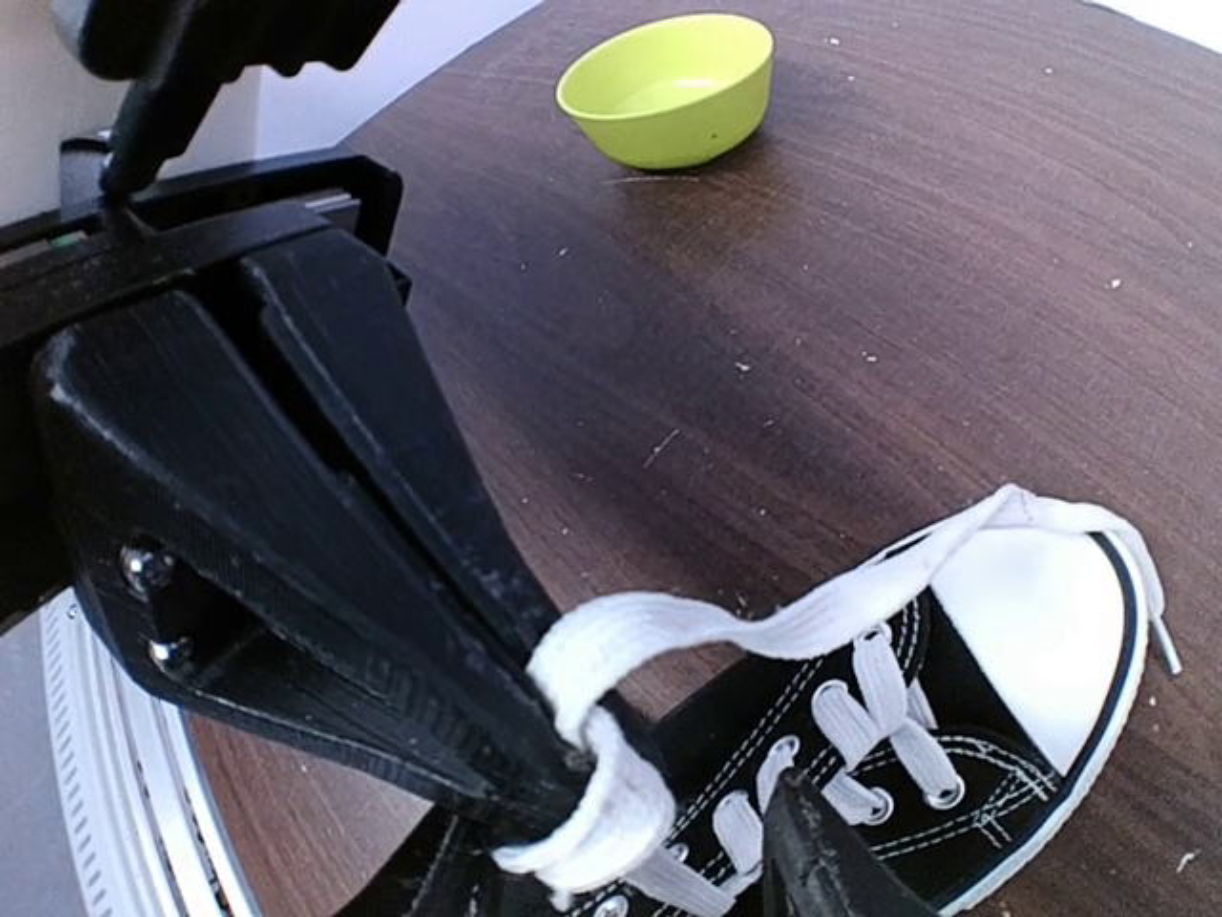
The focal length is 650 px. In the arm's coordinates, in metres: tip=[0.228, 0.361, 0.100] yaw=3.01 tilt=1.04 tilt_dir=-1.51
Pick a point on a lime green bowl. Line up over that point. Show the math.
Lime green bowl: at (617, 94)
Where the gripper would land: (631, 801)
Gap right in the image ≈ -0.015 m
Gap up in the image ≈ 0.341 m
Image right, in the arm's axes = (cos(yaw), sin(yaw)) = (cos(3.01), sin(3.01)) = (-0.991, 0.131)
Image up, in the arm's axes = (-sin(yaw), cos(yaw)) = (-0.131, -0.991)
Move = gap right × image right + gap up × image up = -0.015 × (-0.991, 0.131) + 0.341 × (-0.131, -0.991) = (-0.030, -0.340) m
New position = tip + move = (0.228, 0.361) + (-0.030, -0.340) = (0.198, 0.021) m
Length of the move = √((-0.030)² + (-0.340)²) = 0.341 m
Lined up before the move (within 0.02 m)? 0.341 ≥ 0.02, so no
